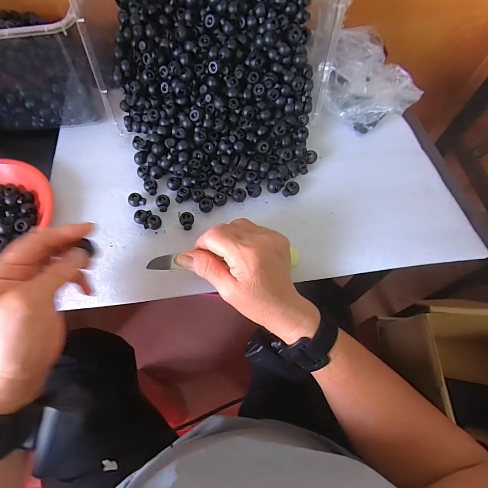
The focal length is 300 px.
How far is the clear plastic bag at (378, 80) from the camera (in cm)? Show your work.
Opposite edges: (340, 32), (403, 112)
Actual size ≈ 14.4 cm
Size in the image = √((403 - 340)² + (112 - 32)²) = 102 px
Depth = focal length × actual size / size in the image = 300 × 14.4 / 102 = 42.4 cm
